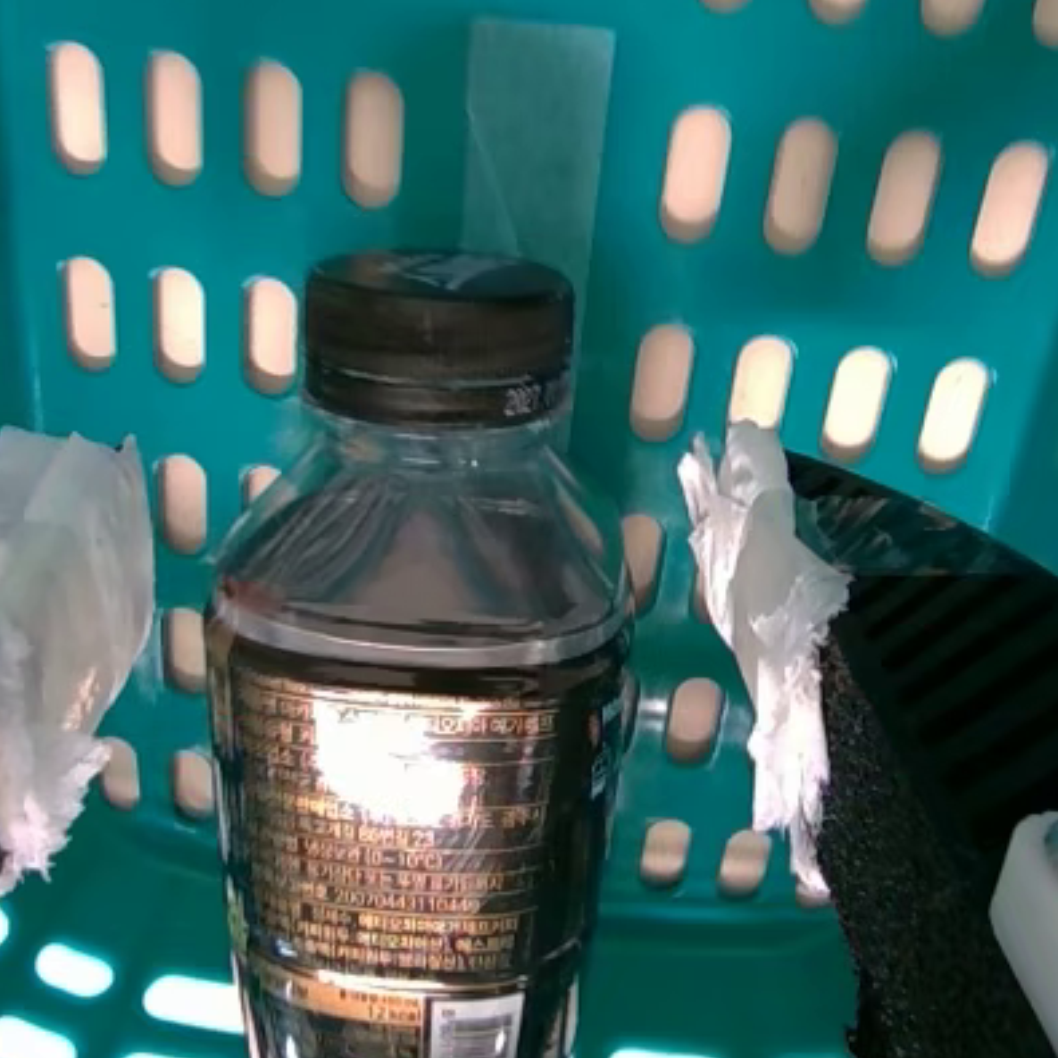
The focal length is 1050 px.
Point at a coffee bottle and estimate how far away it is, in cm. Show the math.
Position in the image: (419, 847)
Edges: (210, 695), (630, 695)
Apparent size = 630 - 210 = 420 px
Actual size ≈ 6.3 cm
Depth = focal length · actual size / apparent size = 1050 · 6.3 / 420 = 15.8 cm
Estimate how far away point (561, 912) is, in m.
0.165
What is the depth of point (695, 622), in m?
0.216
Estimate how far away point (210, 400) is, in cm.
20.6
